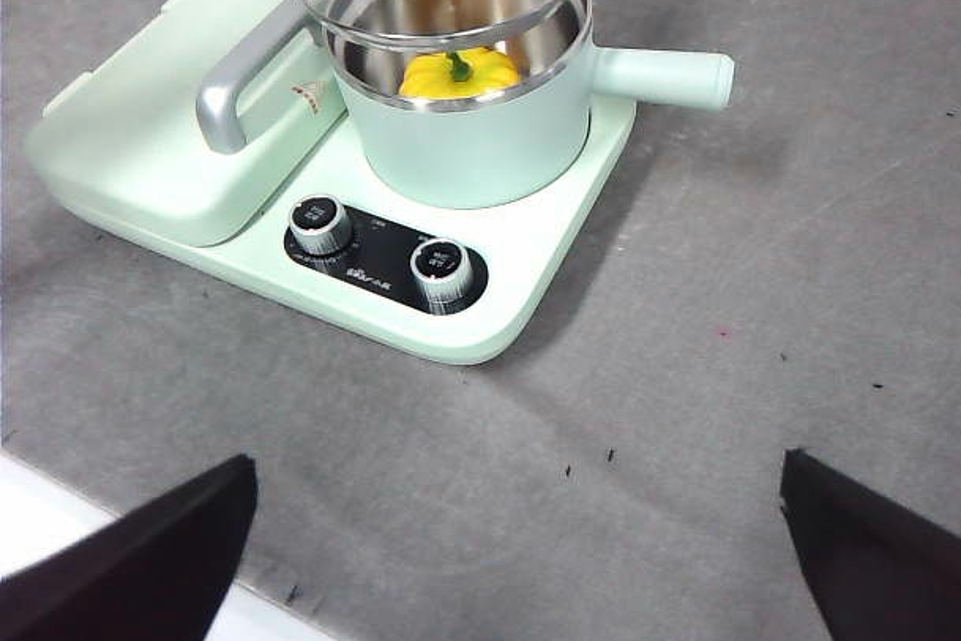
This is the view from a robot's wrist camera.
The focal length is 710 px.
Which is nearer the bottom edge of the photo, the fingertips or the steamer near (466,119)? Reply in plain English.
The fingertips are closer to the bottom edge than the steamer near (466,119).
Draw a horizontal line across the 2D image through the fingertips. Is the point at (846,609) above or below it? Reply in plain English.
In the 2D image, the point at (846,609) is below the fingertips.
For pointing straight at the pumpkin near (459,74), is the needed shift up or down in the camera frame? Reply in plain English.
Needs to go up.
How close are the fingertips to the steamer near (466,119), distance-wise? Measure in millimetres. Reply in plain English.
My estimate: 294 millimetres.
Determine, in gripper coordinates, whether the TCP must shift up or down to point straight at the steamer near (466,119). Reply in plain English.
It's up in the gripper's frame.
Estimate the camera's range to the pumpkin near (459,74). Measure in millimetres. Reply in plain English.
That's 404 millimetres.
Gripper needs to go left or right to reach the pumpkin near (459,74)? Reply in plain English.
That's left.
